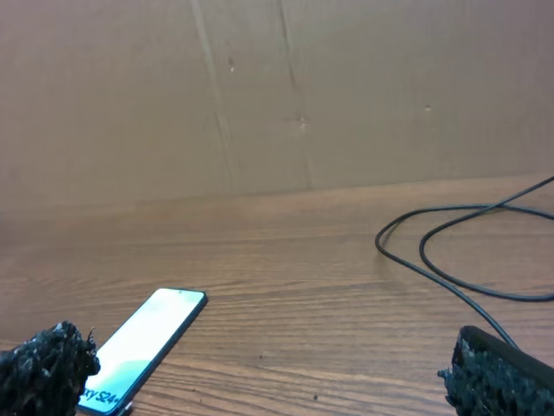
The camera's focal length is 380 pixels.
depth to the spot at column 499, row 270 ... 37cm
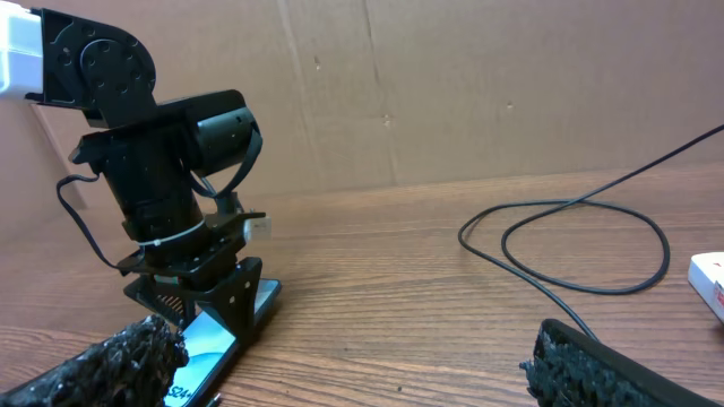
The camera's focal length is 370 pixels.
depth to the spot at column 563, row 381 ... 8cm
